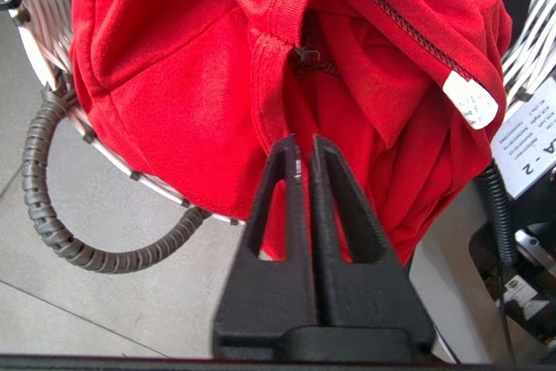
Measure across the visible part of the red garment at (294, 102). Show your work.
Actual size ~ 20.7 cm
Edges: (80, 102), (504, 102)
Size in the image = 504 - 80 = 424 px
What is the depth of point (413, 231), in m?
0.240
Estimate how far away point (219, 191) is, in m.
0.184
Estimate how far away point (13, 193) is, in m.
0.578
